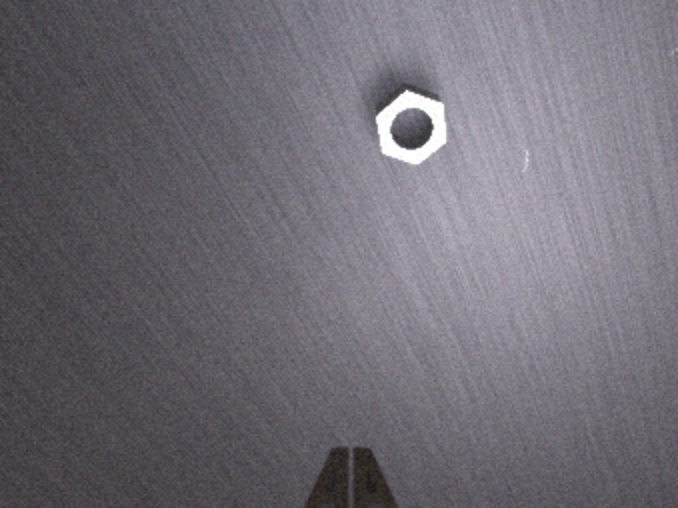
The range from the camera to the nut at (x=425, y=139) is 19.0 centimeters.
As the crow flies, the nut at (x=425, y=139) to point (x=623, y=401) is 14.5 centimeters.
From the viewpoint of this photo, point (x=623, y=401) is 24.8 centimeters away.
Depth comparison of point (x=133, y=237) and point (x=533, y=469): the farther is point (x=533, y=469).
